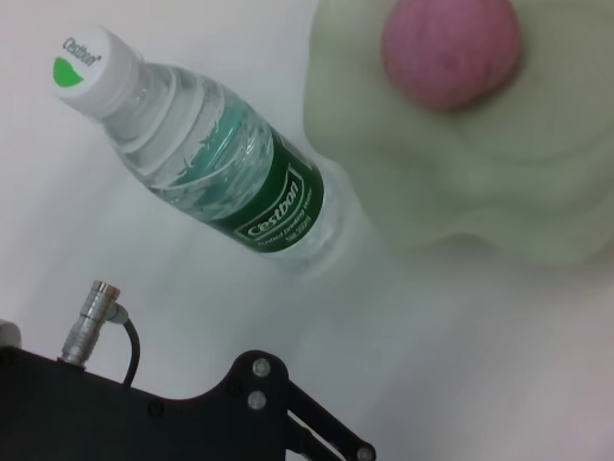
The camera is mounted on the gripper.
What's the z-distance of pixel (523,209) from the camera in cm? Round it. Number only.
34

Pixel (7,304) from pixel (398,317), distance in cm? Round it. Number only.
29

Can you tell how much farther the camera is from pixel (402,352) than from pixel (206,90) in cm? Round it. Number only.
5

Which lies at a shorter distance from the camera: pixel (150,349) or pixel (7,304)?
pixel (150,349)

